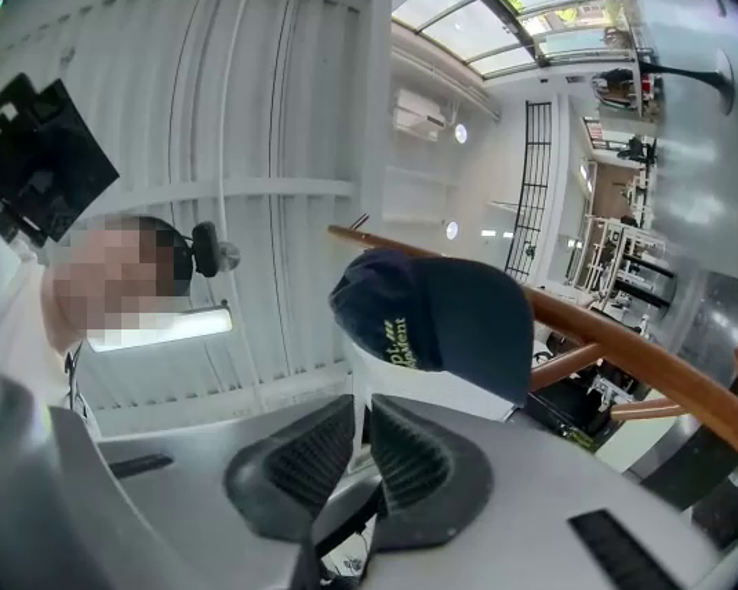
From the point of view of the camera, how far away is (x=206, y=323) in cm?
124.1

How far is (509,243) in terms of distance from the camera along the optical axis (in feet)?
18.104

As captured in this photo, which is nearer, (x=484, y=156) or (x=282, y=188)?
(x=282, y=188)

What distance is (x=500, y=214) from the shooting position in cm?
541.0

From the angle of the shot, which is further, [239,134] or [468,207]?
[468,207]

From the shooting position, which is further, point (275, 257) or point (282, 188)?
point (275, 257)

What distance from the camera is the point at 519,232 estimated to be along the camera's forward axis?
198.55 inches

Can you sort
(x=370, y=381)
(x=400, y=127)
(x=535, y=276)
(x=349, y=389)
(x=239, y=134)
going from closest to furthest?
(x=239, y=134) → (x=370, y=381) → (x=349, y=389) → (x=400, y=127) → (x=535, y=276)

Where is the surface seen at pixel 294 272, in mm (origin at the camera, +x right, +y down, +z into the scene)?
(-660, -202, 1774)

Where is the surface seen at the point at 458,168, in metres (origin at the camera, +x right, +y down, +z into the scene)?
(2.625, -3.641, 5.252)

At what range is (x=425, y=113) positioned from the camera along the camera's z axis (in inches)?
153.04

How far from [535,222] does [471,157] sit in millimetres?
2524

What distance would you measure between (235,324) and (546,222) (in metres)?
6.574

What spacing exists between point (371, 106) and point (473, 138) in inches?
212.17

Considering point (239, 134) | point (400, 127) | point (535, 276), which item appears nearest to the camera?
point (239, 134)

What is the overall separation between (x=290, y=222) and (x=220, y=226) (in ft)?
1.816

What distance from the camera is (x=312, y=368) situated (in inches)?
91.69

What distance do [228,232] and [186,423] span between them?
6.938ft

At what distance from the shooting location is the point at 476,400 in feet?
6.003

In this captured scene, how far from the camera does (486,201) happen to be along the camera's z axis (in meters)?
5.511

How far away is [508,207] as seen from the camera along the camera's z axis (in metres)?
5.188

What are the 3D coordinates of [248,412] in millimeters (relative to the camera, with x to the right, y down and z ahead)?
(-1350, 1350, 1978)

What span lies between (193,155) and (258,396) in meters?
2.239
